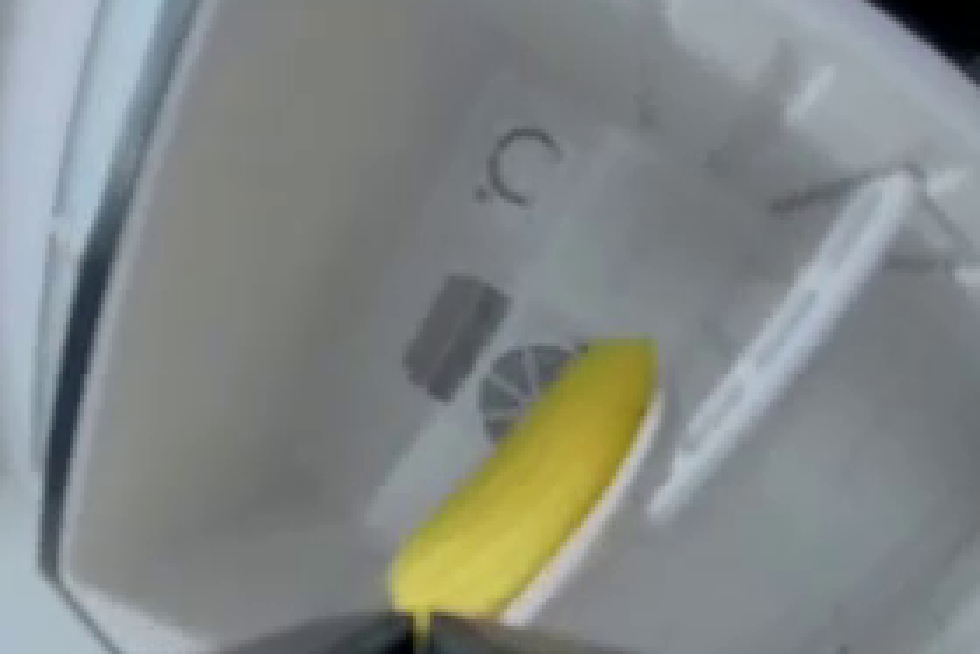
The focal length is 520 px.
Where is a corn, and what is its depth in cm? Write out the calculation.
Pixel: (526, 484)
Edges: (495, 450), (584, 529)
Apparent size = √((584 − 495)² + (529 − 450)²) = 119 px
Real size ≈ 4.6 cm
Depth = focal length × real size / apparent size = 520 × 4.6 / 119 = 20.1 cm
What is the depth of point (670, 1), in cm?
10.6
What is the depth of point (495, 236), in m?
0.317
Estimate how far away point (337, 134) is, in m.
0.214
